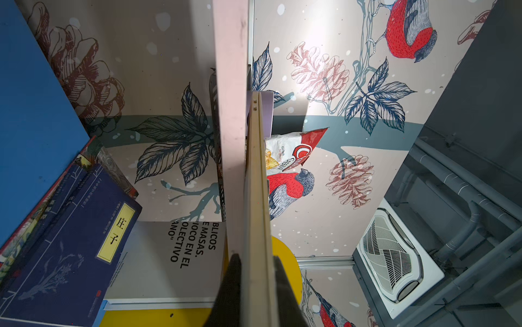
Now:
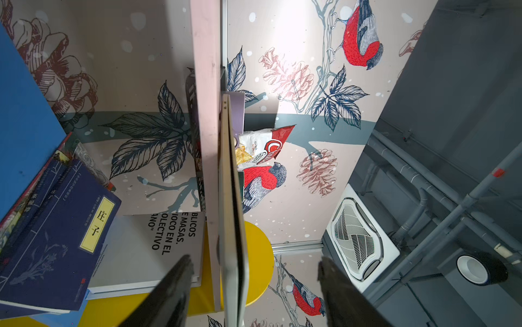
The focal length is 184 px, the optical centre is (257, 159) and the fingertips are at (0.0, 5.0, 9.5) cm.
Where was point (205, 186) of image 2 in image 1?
[226, 195]
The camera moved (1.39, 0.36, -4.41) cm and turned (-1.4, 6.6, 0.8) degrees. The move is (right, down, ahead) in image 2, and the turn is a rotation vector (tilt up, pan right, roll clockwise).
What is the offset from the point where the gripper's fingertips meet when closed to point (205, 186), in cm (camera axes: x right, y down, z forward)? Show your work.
Match in image 1: (226, 195)
Lens distortion: small
Without the rotation = (226, 195) rotated by (1.4, -6.6, -0.8) degrees = (204, 192)
Shift in y = 192 - 186 = 6 px, too small to triangulate
Estimated depth ≈ 16.1 cm
Right of the camera ≈ -4.5 cm
Down from the camera ≈ 2.2 cm
From the fingertips = (right, down, depth) - fingertips = (-4.5, 2.2, 16.1) - (0.0, 5.0, 9.5) = (-4.5, -2.8, 6.6) cm
Is that point where the fingertips would close? no
